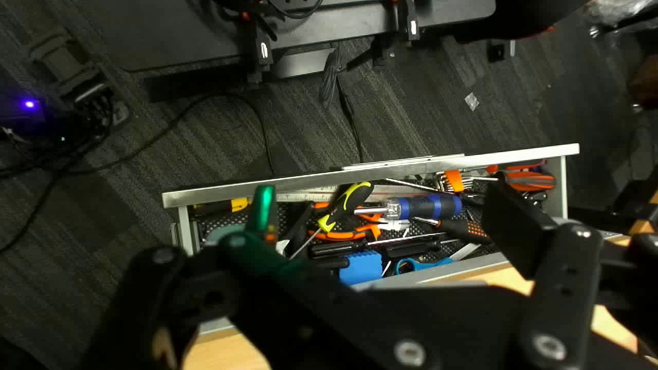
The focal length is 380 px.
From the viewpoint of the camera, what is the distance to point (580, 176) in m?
1.716

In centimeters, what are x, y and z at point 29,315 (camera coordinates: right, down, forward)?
(-89.2, 38.3, 111.9)

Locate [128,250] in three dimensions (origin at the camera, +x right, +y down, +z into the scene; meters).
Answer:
(-0.631, 0.200, 1.182)

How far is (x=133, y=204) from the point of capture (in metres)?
1.177

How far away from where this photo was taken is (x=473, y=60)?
5.004ft

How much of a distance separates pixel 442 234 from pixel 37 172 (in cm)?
115.8

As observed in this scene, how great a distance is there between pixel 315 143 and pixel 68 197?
0.782 meters

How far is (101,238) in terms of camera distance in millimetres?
1157

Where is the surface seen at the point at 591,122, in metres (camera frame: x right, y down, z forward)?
(1.195, -0.295, 1.725)

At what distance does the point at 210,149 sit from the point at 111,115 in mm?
295

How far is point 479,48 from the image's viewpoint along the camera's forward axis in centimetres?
153.3

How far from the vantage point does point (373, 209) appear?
53.6cm

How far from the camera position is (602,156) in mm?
1750

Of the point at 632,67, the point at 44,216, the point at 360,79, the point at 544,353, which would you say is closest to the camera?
the point at 544,353

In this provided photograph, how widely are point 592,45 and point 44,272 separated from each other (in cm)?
229.4

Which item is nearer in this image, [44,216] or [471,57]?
[44,216]

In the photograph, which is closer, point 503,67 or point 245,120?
point 245,120

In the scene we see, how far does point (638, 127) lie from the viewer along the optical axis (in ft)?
5.930

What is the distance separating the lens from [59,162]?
1.119 m

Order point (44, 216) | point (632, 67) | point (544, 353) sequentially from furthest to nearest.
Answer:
1. point (632, 67)
2. point (44, 216)
3. point (544, 353)

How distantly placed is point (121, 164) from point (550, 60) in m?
1.739

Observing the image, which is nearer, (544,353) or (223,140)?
(544,353)

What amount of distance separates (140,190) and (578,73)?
1.855m
